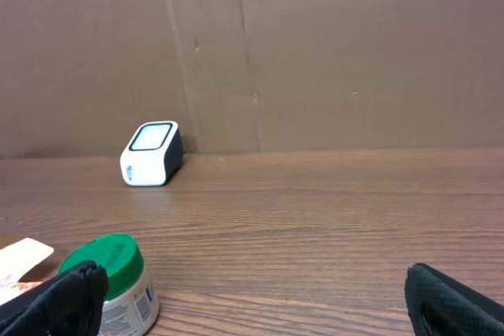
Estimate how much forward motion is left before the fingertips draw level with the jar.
around 11.5 cm
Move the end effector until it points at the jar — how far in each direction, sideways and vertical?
11.6 cm left, then 15.1 cm down
